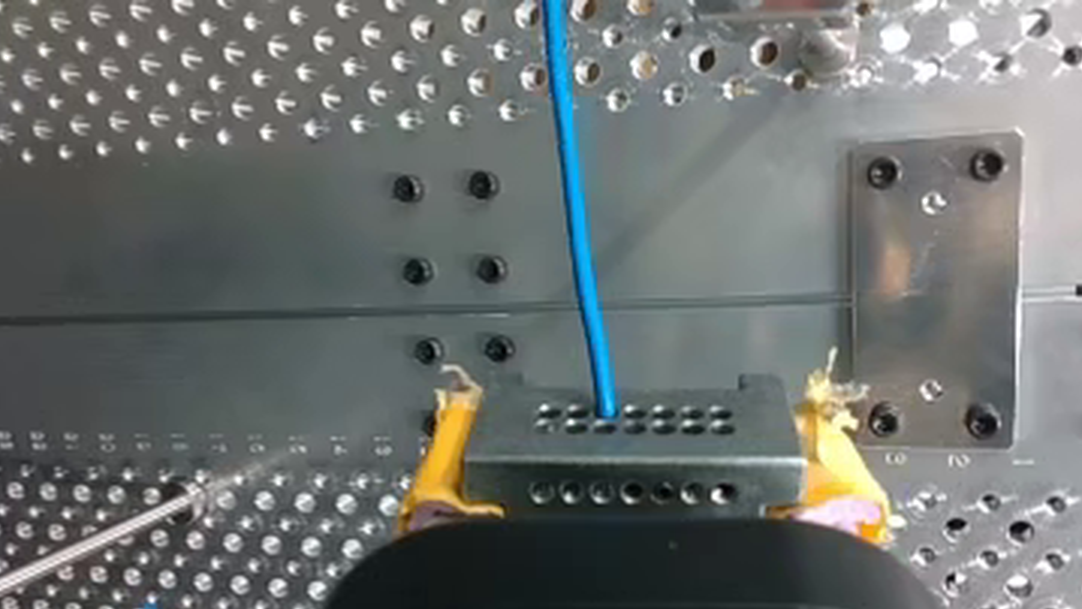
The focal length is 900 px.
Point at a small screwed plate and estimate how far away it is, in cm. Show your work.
Pixel: (935, 284)
Edges: (926, 444), (935, 139)
Apparent span = √((935 - 926)² + (444 - 139)²) = 305 px
Physical span ≈ 9.8 cm
Depth = focal length × physical span / apparent span = 900 × 9.8 / 305 = 28.9 cm
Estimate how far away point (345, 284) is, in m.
0.355
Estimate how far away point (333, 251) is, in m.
0.353
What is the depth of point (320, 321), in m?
0.362
